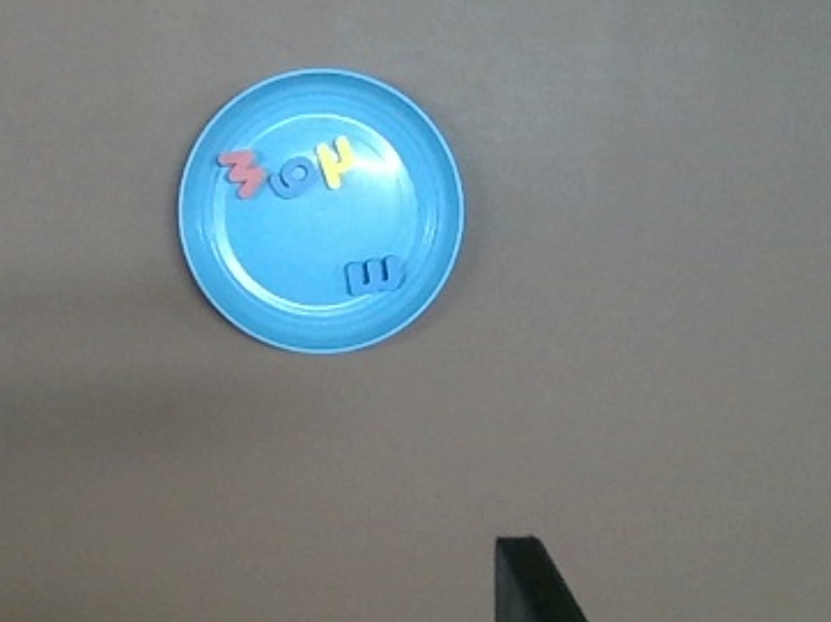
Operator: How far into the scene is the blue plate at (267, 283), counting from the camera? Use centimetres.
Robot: Its depth is about 63.3 centimetres.
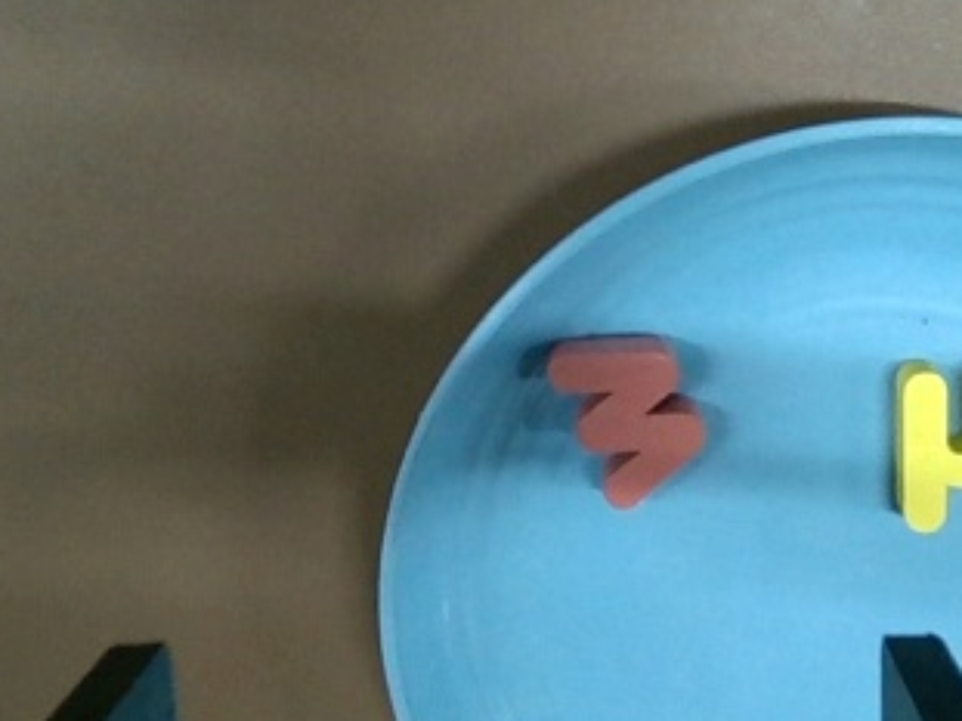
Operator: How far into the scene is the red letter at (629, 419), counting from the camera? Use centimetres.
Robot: Its depth is about 23.4 centimetres.
